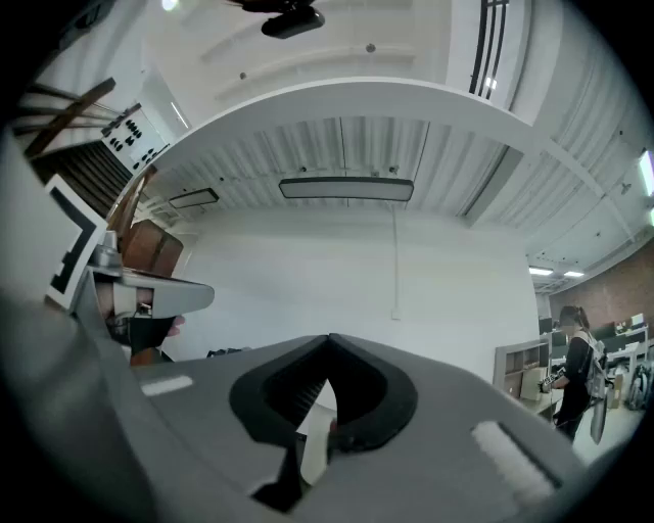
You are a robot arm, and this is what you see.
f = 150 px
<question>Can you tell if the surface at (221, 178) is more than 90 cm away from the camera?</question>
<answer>yes</answer>
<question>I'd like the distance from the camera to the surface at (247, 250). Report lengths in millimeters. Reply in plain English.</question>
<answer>The depth of the surface at (247, 250) is 1793 mm.</answer>
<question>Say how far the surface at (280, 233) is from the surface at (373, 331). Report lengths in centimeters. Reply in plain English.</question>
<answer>The real-world distance between the surface at (280, 233) and the surface at (373, 331) is approximately 148.5 cm.</answer>
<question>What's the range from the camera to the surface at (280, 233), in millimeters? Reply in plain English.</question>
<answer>The range from the camera to the surface at (280, 233) is 1831 mm.</answer>
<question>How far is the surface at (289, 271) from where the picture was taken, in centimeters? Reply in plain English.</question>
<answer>The surface at (289, 271) lies at roughly 158.2 cm from the camera.</answer>
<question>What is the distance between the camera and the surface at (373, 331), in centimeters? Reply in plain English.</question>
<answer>The camera is separated from the surface at (373, 331) by 121.1 cm.</answer>
